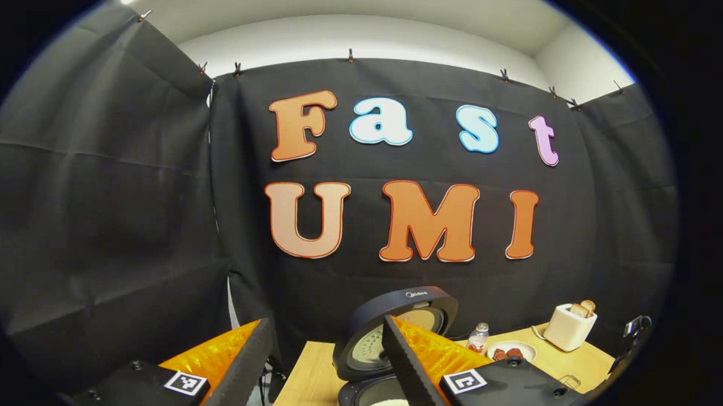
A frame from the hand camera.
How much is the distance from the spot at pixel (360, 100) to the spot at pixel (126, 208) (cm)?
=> 90 centimeters or so.
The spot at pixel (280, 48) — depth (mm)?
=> Maybe 903 millimeters.
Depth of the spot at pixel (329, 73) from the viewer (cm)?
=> I'd say 88 centimeters.
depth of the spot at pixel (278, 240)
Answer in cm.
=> It's about 86 centimeters away.
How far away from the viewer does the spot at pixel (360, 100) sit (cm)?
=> It's roughly 87 centimeters from the lens.
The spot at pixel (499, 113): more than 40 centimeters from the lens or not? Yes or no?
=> Yes.
